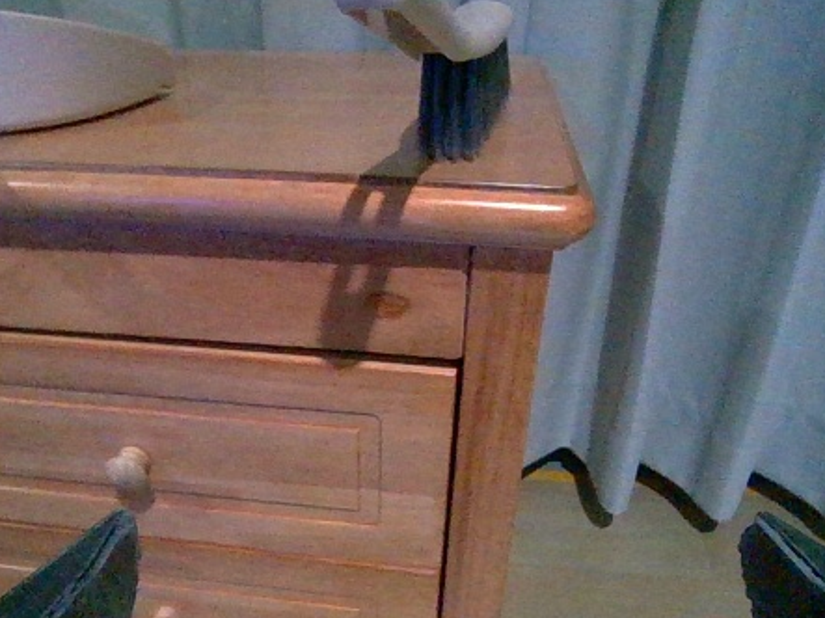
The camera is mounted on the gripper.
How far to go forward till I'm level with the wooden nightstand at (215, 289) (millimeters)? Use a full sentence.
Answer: The gripper's remaining advance to be level with the wooden nightstand at (215, 289) is 264mm.
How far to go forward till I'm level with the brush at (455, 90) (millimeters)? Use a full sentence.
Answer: The gripper's remaining advance to be level with the brush at (455, 90) is 303mm.
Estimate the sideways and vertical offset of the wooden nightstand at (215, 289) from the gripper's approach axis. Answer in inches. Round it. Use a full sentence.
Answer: Aligning the claw with the wooden nightstand at (215, 289) in the gripper's frame takes 3in to the left and 3in down.
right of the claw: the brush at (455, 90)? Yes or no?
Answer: yes
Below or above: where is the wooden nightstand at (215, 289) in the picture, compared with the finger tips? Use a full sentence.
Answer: In the picture, the wooden nightstand at (215, 289) is above the finger tips.
